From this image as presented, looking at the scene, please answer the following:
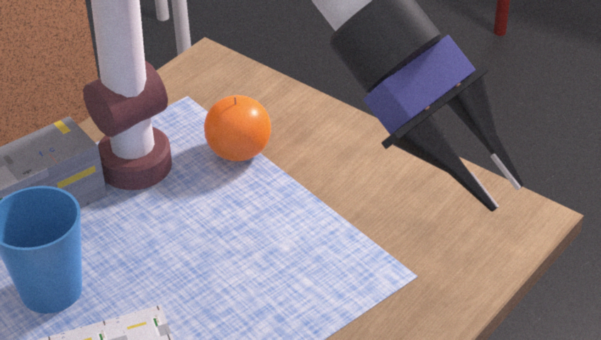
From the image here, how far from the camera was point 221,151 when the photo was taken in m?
1.32

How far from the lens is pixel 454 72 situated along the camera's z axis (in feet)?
2.71

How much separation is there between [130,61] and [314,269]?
28.9 cm

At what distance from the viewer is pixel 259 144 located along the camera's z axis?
1321 millimetres

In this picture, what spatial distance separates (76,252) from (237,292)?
0.17m

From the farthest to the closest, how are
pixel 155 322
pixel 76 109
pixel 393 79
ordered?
pixel 76 109 → pixel 155 322 → pixel 393 79

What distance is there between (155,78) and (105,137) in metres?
0.12

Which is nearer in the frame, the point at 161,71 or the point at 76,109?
the point at 161,71

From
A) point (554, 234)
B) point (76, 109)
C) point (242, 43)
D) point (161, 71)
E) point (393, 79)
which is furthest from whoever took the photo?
point (242, 43)

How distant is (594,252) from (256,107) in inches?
39.49

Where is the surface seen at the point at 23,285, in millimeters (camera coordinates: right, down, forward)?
(-272, 113, 1151)

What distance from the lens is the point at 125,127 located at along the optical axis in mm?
1260

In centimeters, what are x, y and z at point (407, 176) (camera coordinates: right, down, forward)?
(12.2, 0.7, 132.9)

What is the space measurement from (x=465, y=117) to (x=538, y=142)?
5.071 ft

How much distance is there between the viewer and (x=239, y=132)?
51.35 inches

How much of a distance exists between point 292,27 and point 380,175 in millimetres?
1370

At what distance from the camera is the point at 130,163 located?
4.264 feet

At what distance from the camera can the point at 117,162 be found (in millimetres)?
1302

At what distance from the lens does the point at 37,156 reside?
1250 millimetres

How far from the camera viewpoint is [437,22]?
266.1 cm

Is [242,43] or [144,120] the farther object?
[242,43]

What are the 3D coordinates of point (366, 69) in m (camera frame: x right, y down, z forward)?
(0.046, -0.070, 0.810)

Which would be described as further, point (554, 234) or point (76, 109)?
point (76, 109)
